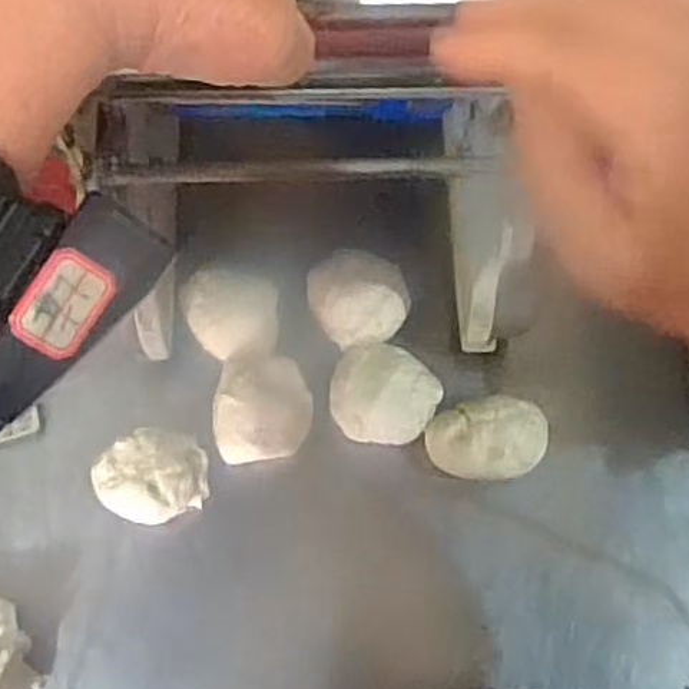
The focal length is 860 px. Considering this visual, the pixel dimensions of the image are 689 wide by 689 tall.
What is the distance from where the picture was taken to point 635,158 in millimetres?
220

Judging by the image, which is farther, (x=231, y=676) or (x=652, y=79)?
(x=231, y=676)

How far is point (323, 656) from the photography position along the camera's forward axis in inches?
21.52

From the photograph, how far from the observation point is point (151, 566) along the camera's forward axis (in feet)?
1.855

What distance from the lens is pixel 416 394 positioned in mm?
565

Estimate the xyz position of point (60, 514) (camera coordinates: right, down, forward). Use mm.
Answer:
(-189, 114, 570)

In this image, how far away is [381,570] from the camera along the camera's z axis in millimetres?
569

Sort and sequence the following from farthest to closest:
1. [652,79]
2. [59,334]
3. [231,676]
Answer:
[231,676], [59,334], [652,79]

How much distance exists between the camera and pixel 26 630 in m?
0.542

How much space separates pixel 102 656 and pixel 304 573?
0.138 meters

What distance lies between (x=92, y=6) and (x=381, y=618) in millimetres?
436

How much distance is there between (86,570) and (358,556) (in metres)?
0.179

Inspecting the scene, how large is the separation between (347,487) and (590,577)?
0.174 metres

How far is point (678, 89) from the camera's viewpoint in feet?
0.705

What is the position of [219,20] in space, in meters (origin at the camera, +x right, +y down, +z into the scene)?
(-0.035, -0.092, 0.246)

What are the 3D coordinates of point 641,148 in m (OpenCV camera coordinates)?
(0.075, -0.050, 0.218)

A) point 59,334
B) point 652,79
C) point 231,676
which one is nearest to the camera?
point 652,79

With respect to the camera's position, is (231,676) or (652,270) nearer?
(652,270)

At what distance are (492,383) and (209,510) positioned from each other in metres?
0.224

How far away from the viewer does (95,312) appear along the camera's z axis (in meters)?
0.246

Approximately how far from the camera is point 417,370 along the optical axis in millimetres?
569

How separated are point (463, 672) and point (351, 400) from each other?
0.620 ft

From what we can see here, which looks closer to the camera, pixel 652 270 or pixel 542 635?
pixel 652 270
